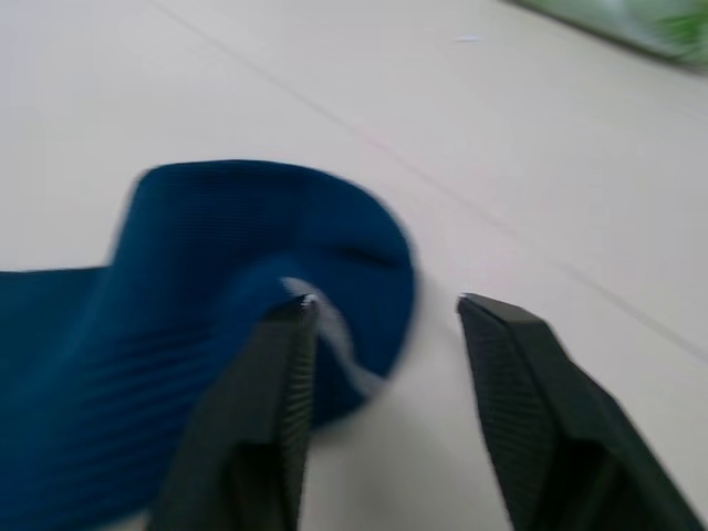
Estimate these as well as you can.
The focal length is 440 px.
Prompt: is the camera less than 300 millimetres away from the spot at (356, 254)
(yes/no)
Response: Yes

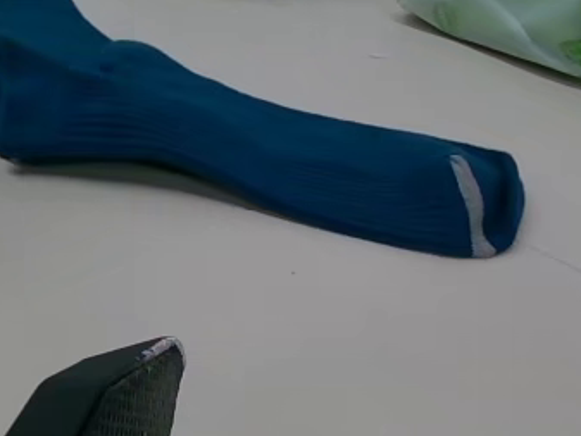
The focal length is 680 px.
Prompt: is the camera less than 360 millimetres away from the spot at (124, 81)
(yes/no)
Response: Yes

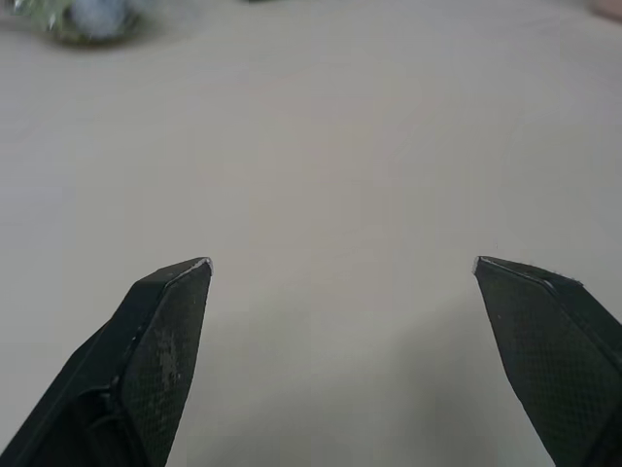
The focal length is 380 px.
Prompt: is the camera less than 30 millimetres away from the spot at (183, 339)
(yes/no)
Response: No

